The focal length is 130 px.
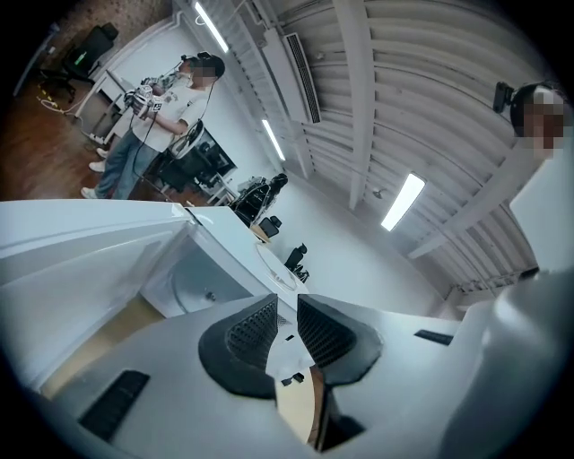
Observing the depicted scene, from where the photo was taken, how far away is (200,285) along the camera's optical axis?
1.171 feet

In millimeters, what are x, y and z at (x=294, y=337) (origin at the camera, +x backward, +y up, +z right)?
(-278, -261, 17)

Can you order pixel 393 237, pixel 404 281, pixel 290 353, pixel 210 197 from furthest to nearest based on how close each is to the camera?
pixel 210 197
pixel 393 237
pixel 404 281
pixel 290 353

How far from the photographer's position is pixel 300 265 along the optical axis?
9.138ft

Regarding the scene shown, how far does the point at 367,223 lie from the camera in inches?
114.41

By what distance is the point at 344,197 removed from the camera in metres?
3.330

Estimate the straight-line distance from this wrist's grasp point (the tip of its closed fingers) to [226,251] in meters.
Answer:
0.157

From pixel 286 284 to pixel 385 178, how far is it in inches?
104.07

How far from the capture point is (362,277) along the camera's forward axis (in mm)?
2530

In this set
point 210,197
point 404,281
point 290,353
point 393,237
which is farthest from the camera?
point 210,197

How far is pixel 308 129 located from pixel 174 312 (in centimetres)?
353.8

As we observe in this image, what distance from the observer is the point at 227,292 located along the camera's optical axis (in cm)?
42.8

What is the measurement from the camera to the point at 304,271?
9.521 ft

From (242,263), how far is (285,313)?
5.60 inches

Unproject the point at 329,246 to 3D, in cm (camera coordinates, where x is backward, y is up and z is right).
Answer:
(-302.2, -36.7, 96.1)

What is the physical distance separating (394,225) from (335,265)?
1465mm

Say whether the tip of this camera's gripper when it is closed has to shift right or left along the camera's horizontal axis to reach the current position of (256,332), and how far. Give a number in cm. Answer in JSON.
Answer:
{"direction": "left", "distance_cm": 2.9}

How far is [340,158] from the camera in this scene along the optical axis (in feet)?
8.584

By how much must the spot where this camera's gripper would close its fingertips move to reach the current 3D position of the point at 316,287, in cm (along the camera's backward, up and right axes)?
(-265.4, -118.5, 60.5)

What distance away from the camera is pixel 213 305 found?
1.128 ft

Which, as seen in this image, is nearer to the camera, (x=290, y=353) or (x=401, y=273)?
(x=290, y=353)

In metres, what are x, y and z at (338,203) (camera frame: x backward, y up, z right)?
(-3.344, 0.703, 1.314)

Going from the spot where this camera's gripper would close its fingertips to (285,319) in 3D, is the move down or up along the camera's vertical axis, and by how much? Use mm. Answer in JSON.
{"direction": "down", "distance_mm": 162}

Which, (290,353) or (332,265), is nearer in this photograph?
(290,353)

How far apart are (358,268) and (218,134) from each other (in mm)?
4808

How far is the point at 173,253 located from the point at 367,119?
2.220 meters

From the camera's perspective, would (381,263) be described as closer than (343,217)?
Yes
